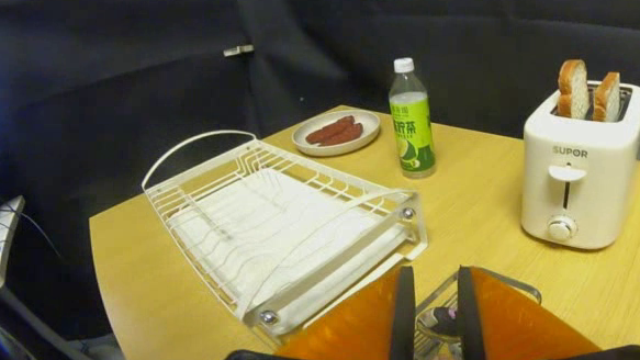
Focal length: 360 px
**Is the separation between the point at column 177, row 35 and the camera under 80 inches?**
yep

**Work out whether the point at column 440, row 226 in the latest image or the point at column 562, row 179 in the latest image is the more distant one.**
I think the point at column 440, row 226 in the latest image.

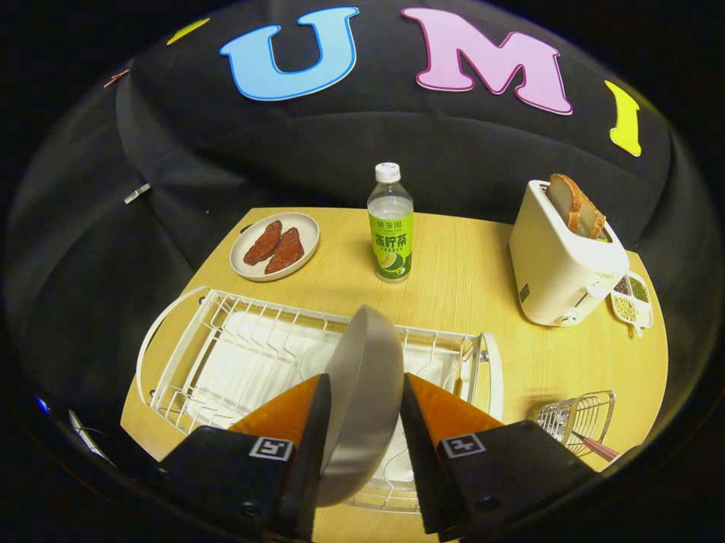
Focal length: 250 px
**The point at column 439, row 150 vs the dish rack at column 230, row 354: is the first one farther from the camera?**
yep

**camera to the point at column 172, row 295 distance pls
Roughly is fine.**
The point at column 172, row 295 sits about 30 inches away.

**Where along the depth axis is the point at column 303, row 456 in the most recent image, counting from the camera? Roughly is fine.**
It's about 2 inches away.

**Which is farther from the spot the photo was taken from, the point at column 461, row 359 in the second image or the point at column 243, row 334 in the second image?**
That's the point at column 243, row 334 in the second image.

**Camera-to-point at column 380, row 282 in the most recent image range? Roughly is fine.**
It's roughly 16 inches from the lens.

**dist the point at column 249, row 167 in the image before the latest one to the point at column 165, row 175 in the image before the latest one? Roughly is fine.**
Straight line: 22 inches.

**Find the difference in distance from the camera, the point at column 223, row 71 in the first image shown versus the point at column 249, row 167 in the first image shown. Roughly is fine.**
Roughly 18 inches.

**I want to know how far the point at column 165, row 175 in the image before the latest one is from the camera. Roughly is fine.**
The camera is 45 inches from the point at column 165, row 175 in the image before the latest one.

